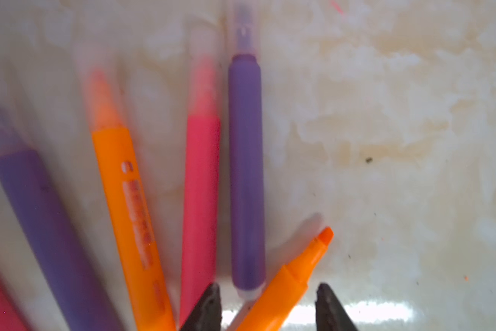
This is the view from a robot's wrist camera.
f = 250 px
**If a divider were set up midway between the orange pen @ 95,61 and the pink pen @ 204,99, which compartment would the orange pen @ 95,61 end up in, from the camera's view: left or right?
A. right
B. left**
B

**Would a coin placed midway between the orange pen @ 95,61 and the pink pen @ 204,99 be on the right of the pink pen @ 204,99 in the photo?
A. no
B. yes**
A

